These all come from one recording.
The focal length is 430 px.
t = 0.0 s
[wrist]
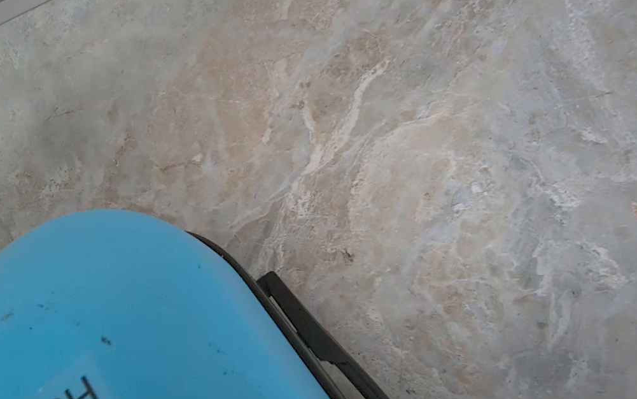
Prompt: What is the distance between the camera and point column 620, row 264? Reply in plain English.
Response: The depth is 30 cm.

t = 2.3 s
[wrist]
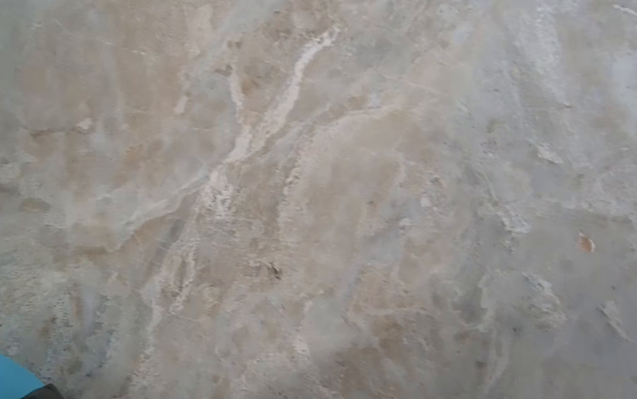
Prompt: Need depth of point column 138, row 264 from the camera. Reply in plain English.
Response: About 21 cm from the camera.

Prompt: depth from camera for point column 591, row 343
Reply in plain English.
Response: About 26 cm.

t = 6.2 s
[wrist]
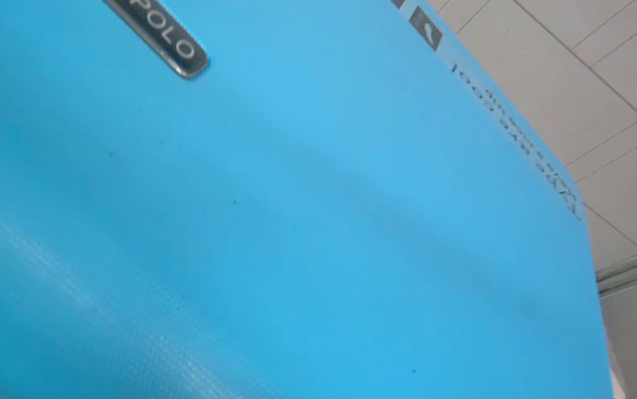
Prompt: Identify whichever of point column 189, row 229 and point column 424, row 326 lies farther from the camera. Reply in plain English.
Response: It's point column 424, row 326.

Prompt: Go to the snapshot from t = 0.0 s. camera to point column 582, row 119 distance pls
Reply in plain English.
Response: It's 31 cm away.

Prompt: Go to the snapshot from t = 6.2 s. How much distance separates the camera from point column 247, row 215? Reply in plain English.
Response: Its depth is about 11 cm.

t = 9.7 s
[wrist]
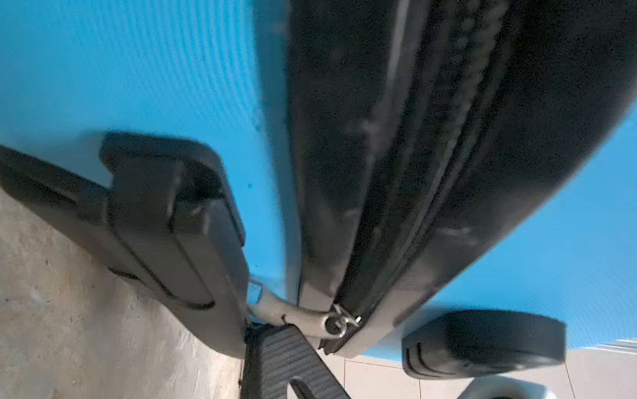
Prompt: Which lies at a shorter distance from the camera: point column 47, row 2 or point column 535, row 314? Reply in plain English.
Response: That's point column 47, row 2.

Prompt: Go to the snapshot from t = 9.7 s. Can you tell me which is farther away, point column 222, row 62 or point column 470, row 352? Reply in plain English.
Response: Probably point column 470, row 352.

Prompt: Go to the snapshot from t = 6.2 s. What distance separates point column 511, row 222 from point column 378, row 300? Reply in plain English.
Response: About 10 cm apart.

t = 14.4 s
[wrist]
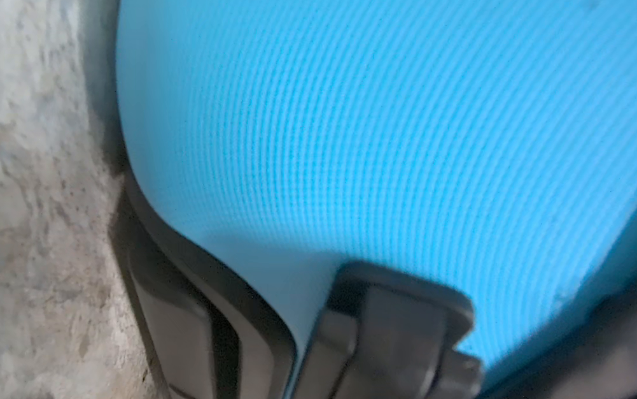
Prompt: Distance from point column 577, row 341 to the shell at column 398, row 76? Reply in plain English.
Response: I'd say 4 cm.

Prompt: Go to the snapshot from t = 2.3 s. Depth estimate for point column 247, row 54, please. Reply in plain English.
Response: It's roughly 24 cm from the lens.

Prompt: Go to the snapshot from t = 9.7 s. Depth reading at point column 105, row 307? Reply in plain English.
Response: About 17 cm.

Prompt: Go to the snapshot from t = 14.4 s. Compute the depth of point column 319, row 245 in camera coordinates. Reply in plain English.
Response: Point column 319, row 245 sits about 7 cm away.

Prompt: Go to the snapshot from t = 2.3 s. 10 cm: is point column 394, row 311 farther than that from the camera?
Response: yes

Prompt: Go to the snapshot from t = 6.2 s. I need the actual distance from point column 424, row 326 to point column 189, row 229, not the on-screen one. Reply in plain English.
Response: The distance is about 7 cm.

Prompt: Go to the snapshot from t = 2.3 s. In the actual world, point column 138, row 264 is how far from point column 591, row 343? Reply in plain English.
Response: Roughly 25 cm.

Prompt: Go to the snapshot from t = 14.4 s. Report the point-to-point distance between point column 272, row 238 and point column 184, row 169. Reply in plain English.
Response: 2 cm

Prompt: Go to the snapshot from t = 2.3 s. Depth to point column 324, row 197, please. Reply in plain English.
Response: Roughly 24 cm.

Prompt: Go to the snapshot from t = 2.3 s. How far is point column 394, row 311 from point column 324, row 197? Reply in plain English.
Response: roughly 7 cm

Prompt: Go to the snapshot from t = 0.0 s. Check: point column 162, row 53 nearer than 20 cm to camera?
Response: no

